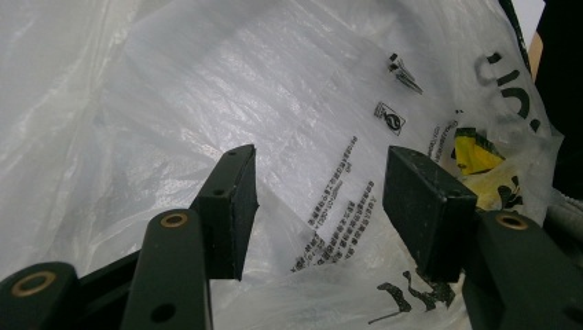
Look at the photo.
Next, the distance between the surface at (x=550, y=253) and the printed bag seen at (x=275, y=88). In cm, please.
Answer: About 14 cm apart.
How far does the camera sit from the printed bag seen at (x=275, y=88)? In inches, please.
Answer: It's roughly 7 in from the lens.
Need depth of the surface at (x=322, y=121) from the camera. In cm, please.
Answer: Around 17 cm.
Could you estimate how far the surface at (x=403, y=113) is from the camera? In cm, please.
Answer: About 20 cm.
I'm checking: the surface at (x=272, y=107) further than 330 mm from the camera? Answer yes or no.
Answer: no
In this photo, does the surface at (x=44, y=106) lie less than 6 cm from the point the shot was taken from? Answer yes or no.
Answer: no
